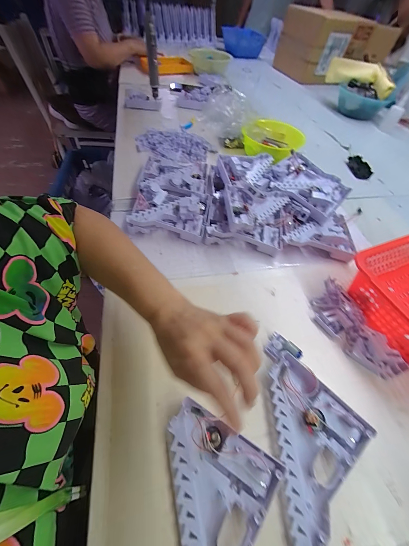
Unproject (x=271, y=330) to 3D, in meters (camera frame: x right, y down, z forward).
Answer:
(0.115, 0.098, 0.377)

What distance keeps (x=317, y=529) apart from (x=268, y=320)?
24.4 centimetres

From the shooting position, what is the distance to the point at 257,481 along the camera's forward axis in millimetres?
244

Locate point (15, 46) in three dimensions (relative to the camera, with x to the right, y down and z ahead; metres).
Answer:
(-1.010, -1.213, 1.172)

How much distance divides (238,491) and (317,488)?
92 mm

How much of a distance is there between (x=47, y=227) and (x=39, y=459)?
0.229 metres

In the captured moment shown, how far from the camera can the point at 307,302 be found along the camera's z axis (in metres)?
0.412

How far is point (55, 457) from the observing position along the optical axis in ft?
0.701

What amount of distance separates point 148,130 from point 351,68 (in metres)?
0.987

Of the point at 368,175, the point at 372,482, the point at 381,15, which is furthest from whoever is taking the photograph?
the point at 381,15

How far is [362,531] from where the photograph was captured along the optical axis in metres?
0.245

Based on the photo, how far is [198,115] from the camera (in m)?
0.916

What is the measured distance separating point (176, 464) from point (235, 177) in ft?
1.820

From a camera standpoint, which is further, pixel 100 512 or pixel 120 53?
pixel 120 53

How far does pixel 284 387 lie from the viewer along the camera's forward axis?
0.308m

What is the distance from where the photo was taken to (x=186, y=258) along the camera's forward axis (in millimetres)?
447

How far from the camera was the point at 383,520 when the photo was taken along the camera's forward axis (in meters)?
0.251

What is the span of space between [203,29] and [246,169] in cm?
183.1

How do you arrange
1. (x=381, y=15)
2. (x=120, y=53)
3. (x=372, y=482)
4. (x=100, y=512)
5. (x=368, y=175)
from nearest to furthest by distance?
(x=100, y=512), (x=372, y=482), (x=368, y=175), (x=120, y=53), (x=381, y=15)

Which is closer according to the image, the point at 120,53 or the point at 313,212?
the point at 313,212

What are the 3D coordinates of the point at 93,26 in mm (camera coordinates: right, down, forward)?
(-553, -1220, 1086)

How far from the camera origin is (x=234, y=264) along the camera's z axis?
1.469 feet

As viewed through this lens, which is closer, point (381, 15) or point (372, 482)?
point (372, 482)
